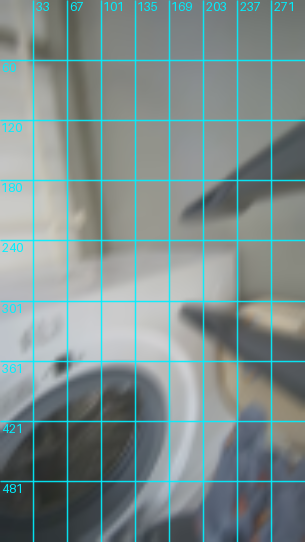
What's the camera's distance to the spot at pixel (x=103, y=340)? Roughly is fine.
328 millimeters

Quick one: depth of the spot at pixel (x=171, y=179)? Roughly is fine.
642 millimeters

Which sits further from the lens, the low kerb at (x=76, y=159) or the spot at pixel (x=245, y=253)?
the low kerb at (x=76, y=159)

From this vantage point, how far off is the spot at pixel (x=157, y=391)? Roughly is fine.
407 millimeters

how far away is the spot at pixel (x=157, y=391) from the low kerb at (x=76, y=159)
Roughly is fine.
1003 millimeters

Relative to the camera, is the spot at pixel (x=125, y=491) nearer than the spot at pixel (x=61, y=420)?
yes

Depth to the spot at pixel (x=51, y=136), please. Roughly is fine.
998 millimeters

